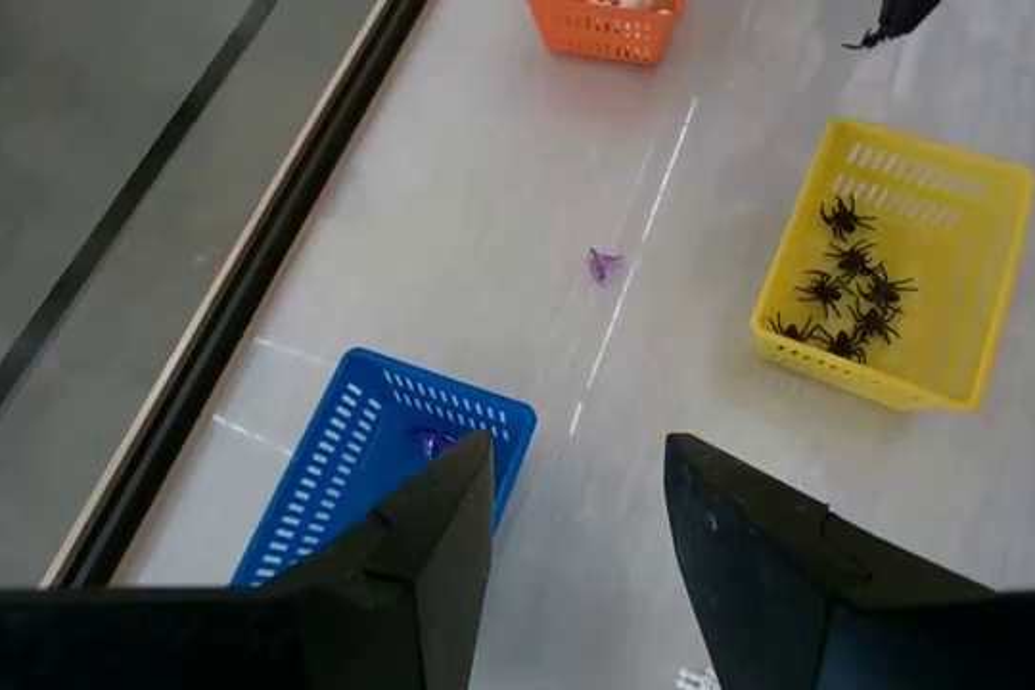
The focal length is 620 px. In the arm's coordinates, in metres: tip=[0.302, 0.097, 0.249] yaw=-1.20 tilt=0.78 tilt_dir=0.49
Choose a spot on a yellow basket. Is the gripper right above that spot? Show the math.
Yellow basket: pixel (947, 198)
Spot straight below the gripper: (596, 573)
Gap right in the picture ≈ 0.217 m
Gap up in the picture ≈ 0.205 m
Picture right, in the arm's axes = (cos(yaw), sin(yaw)) = (cos(-1.20), sin(-1.20)) = (0.362, -0.932)
Picture up, in the arm's axes = (-sin(yaw), cos(yaw)) = (0.932, 0.362)
Move = gap right · picture right + gap up · picture up = 0.217 · (0.362, -0.932) + 0.205 · (0.932, 0.362) = (0.270, -0.128) m
Target = tip + move = (0.302, 0.097) + (0.270, -0.128) = (0.572, -0.031) m
Length of the move = √(0.270² + (-0.128)²) = 0.299 m
Lined up (within 0.02 m)? 0.299 ≥ 0.02, so no
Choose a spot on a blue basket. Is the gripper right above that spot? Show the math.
Blue basket: pixel (390, 399)
Spot straight below the gripper: (596, 573)
Gap right in the picture ≈ -0.119 m
Gap up in the picture ≈ 0.099 m
Picture right, in the arm's axes = (cos(yaw), sin(yaw)) = (cos(-1.20), sin(-1.20)) = (0.362, -0.932)
Picture up, in the arm's axes = (-sin(yaw), cos(yaw)) = (0.932, 0.362)
Move = gap right · picture right + gap up · picture up = -0.119 · (0.362, -0.932) + 0.099 · (0.932, 0.362) = (0.049, 0.147) m
Target = tip + move = (0.302, 0.097) + (0.049, 0.147) = (0.351, 0.244) m
Length of the move = √(0.049² + 0.147²) = 0.155 m
Lined up (within 0.02 m)? 0.155 ≥ 0.02, so no
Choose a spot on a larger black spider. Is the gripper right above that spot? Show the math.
Larger black spider: pixel (846, 221)
Spot straight below the gripper: (596, 573)
Gap right in the picture ≈ 0.167 m
Gap up in the picture ≈ 0.210 m
Picture right, in the arm's axes = (cos(yaw), sin(yaw)) = (cos(-1.20), sin(-1.20)) = (0.362, -0.932)
Picture up, in the arm's axes = (-sin(yaw), cos(yaw)) = (0.932, 0.362)
Move = gap right · picture right + gap up · picture up = 0.167 · (0.362, -0.932) + 0.210 · (0.932, 0.362) = (0.256, -0.080) m
Target = tip + move = (0.302, 0.097) + (0.256, -0.080) = (0.558, 0.017) m
Length of the move = √(0.256² + (-0.080)²) = 0.268 m
Lined up (within 0.02 m)? 0.268 ≥ 0.02, so no
